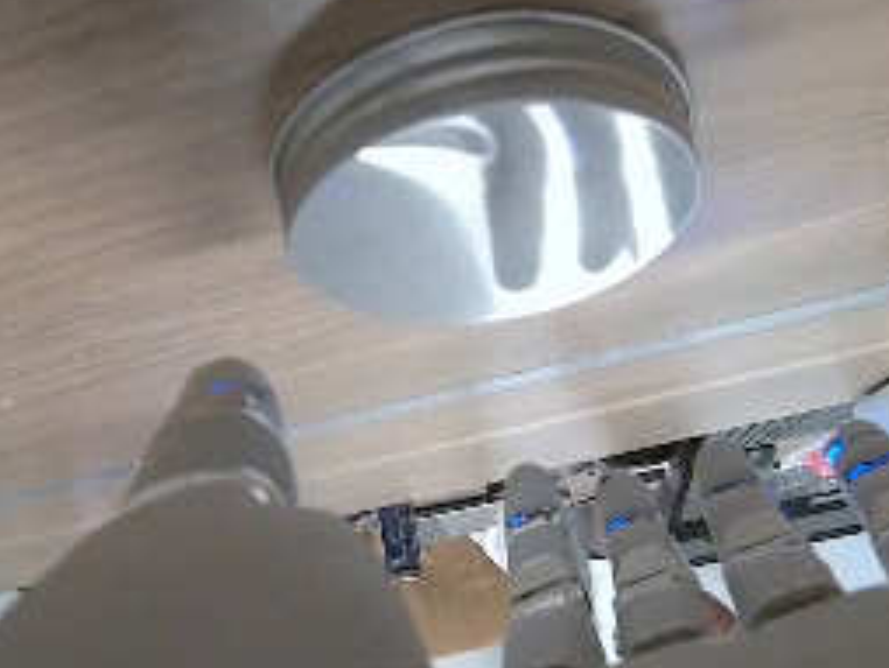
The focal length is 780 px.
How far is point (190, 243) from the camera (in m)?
0.166
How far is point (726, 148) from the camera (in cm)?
17.4
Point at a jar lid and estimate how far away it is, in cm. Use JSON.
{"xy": [491, 166], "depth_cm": 13.4}
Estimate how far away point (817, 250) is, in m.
0.247
